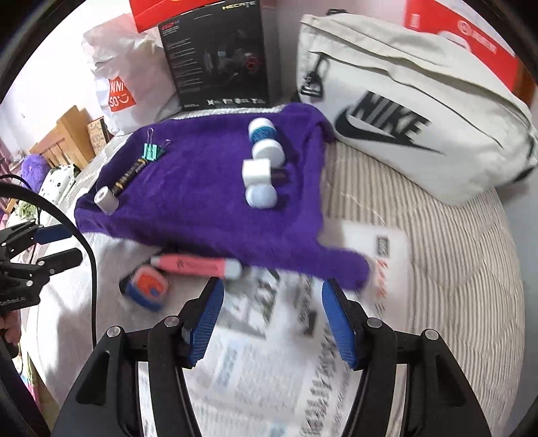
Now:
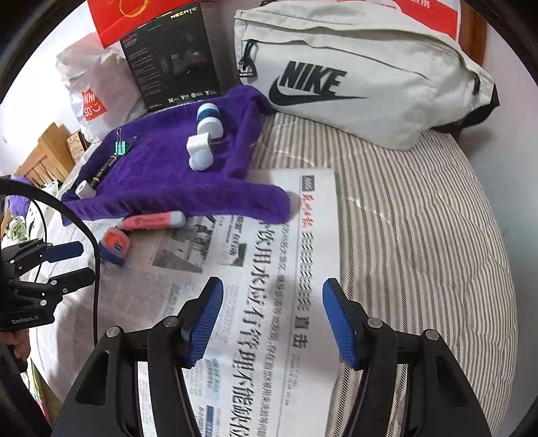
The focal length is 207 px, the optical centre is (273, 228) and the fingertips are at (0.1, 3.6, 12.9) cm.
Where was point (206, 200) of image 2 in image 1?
[273, 257]
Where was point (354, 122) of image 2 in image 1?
[422, 173]
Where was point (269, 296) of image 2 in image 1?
[339, 369]
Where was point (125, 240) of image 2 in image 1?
[162, 283]
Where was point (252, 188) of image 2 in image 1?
[330, 253]
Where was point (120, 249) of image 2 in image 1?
[156, 294]
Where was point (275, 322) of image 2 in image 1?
[342, 393]
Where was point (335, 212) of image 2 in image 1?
[406, 284]
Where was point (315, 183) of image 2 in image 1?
[389, 247]
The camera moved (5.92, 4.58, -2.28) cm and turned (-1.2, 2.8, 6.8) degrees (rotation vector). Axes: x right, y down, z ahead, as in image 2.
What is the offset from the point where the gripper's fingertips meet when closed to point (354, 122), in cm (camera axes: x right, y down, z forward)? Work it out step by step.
In image 1: (422, 173)
Lens distortion: too large to triangulate
Depth by eye: about 23.0 cm
Right of the camera: about 10.5 cm
Down from the camera: about -13.9 cm
From the fingertips = (right, down, depth) - fingertips = (10.5, -13.9, 23.0) - (0.1, 3.6, 12.9) = (10.4, -17.5, 10.1) cm
If I closed now, would that point be between the fingertips? no
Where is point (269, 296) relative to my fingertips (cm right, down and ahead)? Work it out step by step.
In image 1: (339, 369)
Lens distortion: too large to triangulate
Depth by eye: about 15.4 cm
Right of the camera: about -0.3 cm
Down from the camera: about 5.3 cm
From the fingertips = (right, down, depth) - fingertips = (-0.3, 5.3, 15.4) - (0.1, 3.6, 12.9) = (-0.4, 1.7, 2.5) cm
If I closed now, would that point be between the fingertips? no
